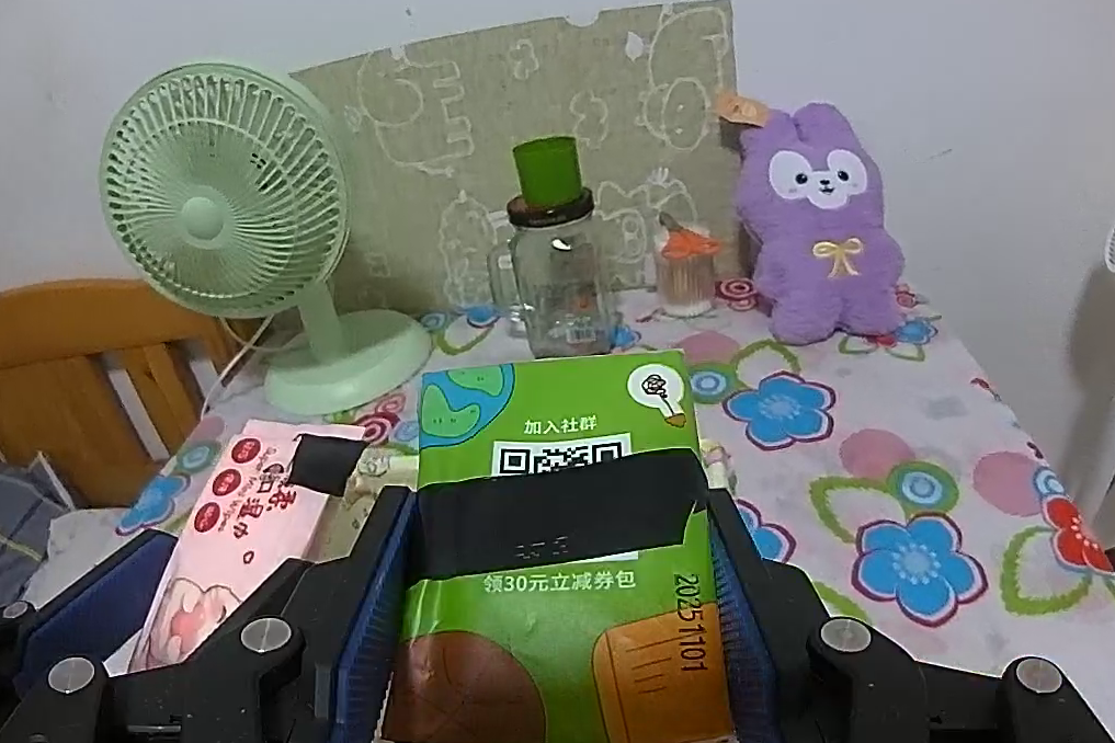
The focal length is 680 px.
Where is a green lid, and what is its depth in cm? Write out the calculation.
Position in the image: (549, 174)
Edge pixels: (542, 138), (554, 206)
Span in pixels = √((554 − 542)² + (206 − 138)²) = 69 px
True span ≈ 5.6 cm
Distance = focal length × true span / span in pixels = 680 × 5.6 / 69 = 55.2 cm
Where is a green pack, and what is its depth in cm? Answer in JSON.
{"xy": [592, 654], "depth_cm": 8.9}
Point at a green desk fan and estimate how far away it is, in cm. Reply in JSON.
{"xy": [220, 159], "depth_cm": 43.5}
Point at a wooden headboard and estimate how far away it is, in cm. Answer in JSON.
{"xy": [8, 377], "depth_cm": 81.8}
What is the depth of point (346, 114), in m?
0.65
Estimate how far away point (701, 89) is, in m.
0.61
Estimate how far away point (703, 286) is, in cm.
62.1
